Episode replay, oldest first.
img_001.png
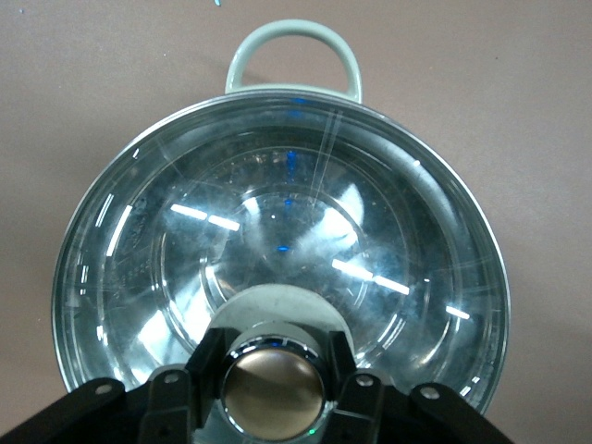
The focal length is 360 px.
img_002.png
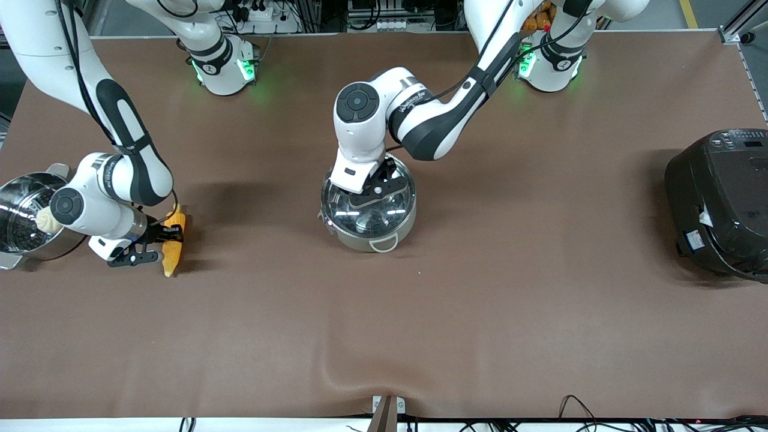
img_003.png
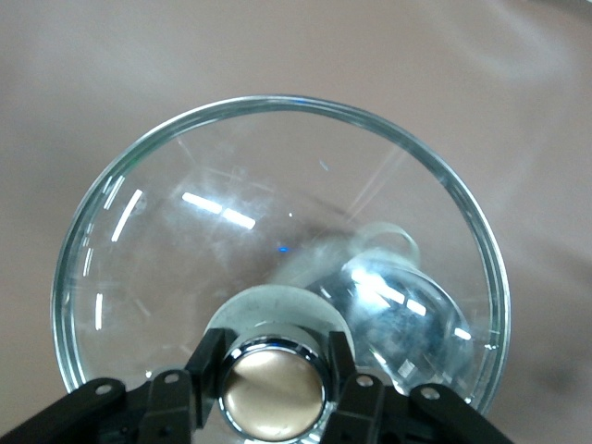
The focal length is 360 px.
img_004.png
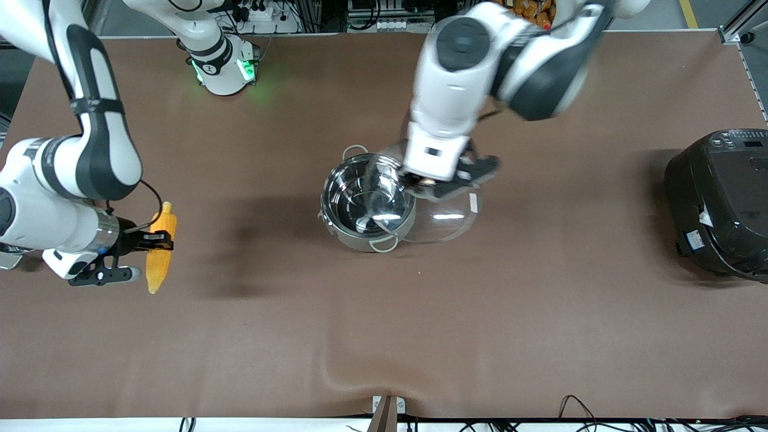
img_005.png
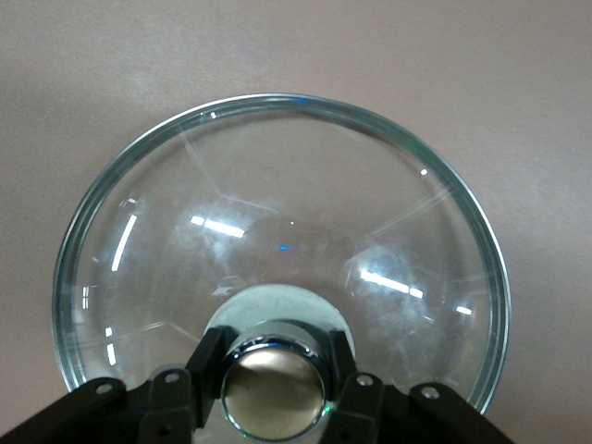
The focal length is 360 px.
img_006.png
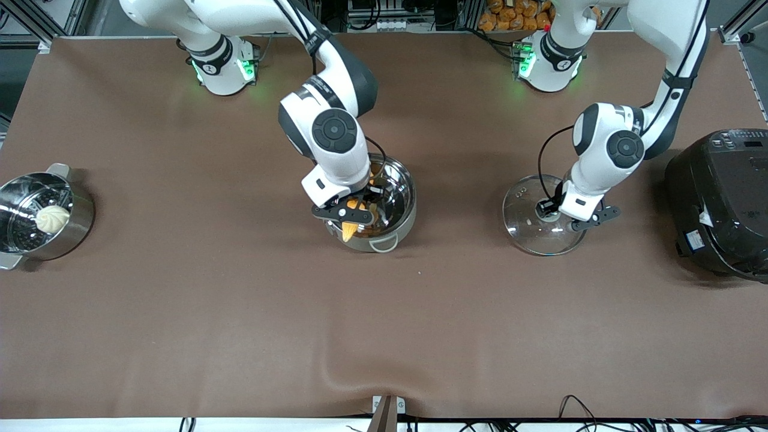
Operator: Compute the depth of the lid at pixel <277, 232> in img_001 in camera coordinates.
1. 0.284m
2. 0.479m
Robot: 1
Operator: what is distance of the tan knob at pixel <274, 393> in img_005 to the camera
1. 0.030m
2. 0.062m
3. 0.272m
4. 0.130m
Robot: 4
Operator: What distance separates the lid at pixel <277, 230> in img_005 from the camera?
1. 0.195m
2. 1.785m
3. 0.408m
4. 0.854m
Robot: 1
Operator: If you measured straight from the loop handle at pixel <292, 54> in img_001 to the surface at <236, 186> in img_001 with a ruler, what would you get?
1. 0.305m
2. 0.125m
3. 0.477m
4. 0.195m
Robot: 2
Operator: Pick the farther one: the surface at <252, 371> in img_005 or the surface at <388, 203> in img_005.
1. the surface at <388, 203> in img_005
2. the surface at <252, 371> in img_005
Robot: 1
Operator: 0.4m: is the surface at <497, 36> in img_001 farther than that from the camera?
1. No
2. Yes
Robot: 1
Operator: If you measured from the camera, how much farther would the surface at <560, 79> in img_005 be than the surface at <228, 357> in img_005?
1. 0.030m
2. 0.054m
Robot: 2
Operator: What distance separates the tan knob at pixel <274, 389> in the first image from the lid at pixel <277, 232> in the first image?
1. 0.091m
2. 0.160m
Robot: 2
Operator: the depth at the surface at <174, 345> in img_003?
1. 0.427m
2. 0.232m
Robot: 2
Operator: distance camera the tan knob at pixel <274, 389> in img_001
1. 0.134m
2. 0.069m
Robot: 1
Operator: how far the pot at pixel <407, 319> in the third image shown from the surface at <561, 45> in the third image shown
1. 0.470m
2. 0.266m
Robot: 1
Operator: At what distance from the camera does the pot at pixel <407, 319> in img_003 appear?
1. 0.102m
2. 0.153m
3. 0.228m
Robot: 3
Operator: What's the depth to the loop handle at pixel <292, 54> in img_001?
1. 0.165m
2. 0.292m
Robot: 2
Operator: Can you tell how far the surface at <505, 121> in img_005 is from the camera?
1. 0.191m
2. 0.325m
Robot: 1
